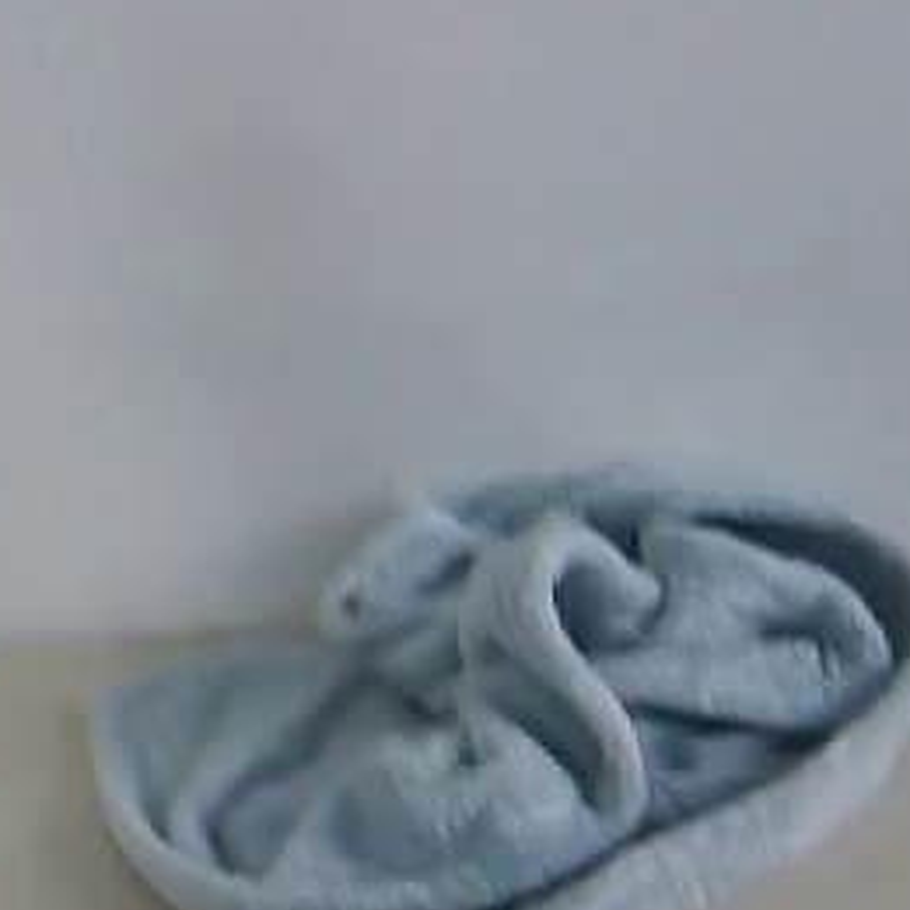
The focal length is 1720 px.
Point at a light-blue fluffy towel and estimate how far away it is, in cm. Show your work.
Pixel: (593, 694)
Endpoints: (144, 873), (909, 562)
Span in pixels = √((909 − 144)² + (873 − 562)²) = 826 px
True span ≈ 30.8 cm
Depth = focal length × true span ÷ span in pixels = 1720 × 30.8 ÷ 826 = 64.1 cm
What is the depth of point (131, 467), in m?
0.767
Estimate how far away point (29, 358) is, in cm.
75.2
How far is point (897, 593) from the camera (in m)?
0.630
